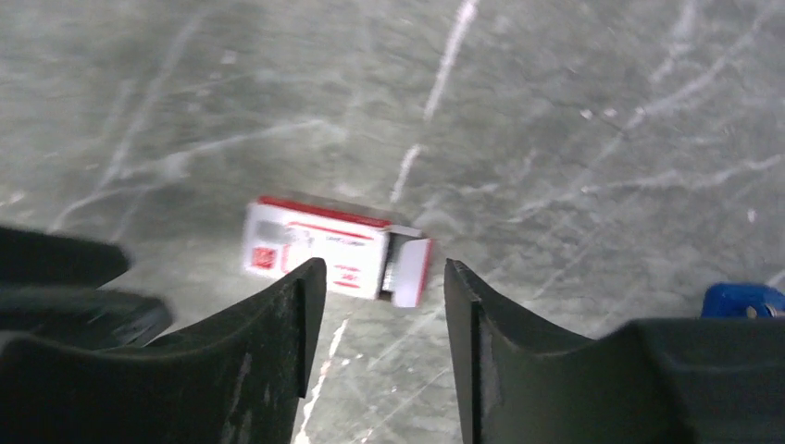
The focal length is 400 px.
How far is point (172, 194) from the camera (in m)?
0.211
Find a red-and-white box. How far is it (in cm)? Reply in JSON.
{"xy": [374, 252], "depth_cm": 19.1}
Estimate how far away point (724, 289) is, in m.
0.193
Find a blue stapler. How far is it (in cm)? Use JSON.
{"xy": [734, 300], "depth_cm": 19.1}
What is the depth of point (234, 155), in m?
0.204
